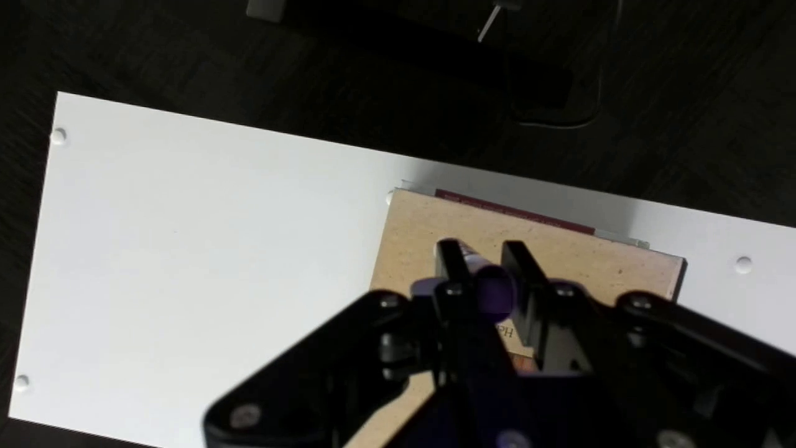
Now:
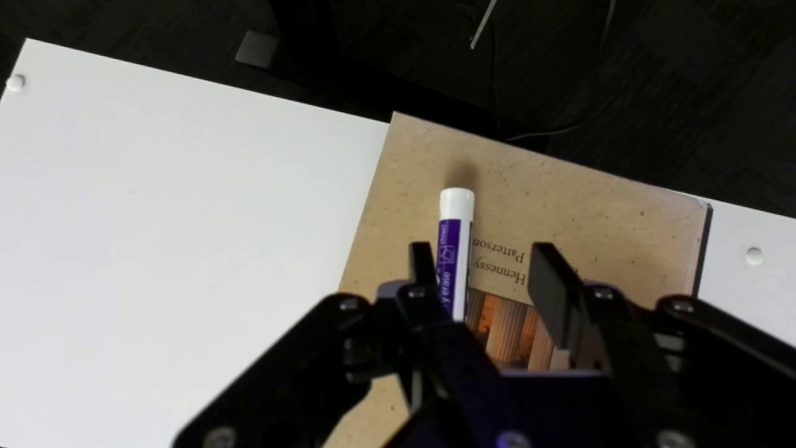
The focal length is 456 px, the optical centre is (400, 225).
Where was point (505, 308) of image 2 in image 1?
hidden
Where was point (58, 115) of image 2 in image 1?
[99, 164]
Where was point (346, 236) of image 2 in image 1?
[362, 262]
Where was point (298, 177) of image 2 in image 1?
[316, 210]
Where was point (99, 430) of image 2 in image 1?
[179, 425]
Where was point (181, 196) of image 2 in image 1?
[216, 233]
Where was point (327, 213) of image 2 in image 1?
[344, 243]
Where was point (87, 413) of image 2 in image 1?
[168, 413]
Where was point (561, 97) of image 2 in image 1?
[588, 29]
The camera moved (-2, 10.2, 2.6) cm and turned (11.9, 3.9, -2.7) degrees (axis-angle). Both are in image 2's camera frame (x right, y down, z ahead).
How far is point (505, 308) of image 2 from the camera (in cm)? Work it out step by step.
Same point in image 1: hidden, so can't triangulate
Estimated depth ≈ 24.9 cm
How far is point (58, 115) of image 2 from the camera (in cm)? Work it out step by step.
Same point in image 1: (99, 164)
Lens distortion: small
With the camera's turn undone = (99, 164) rotated by (-11.9, -3.9, 2.7) degrees = (57, 243)
Disparity in y = 243 - 115 = 128 px
Pixels from centre = 243 - 225 = 18 px
Depth = (focal length * move down - pixels from centre * move ahead) / disparity = (456 * 10.2 - 18 * 2.6) / 128 = (4651.2 - 46.8) / 128 = 4604.4 / 128 = 36.0 cm
